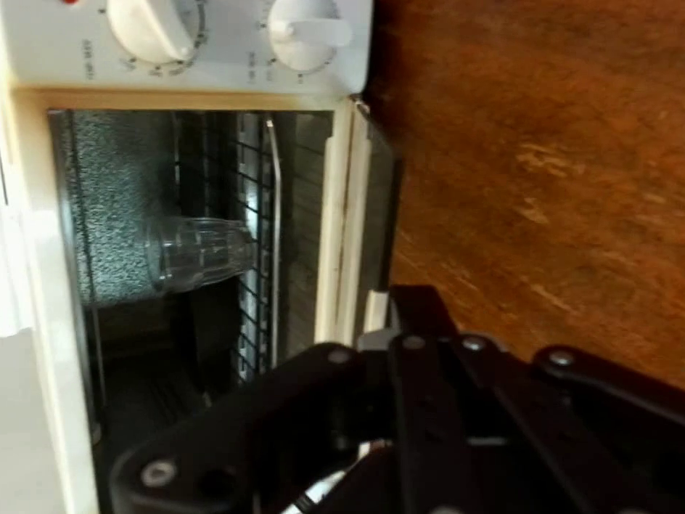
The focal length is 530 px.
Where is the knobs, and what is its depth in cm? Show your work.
Pixel: (153, 29)
Edges: (112, 32), (188, 32)
Size in the image = 188 - 112 = 76 px
Physical size: about 3.1 cm
Distance from the camera = focal length * physical size / size in the image = 530 * 3.1 / 76 = 21.6 cm
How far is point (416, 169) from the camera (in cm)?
30.1
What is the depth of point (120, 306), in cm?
50.2
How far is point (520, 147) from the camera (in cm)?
24.2
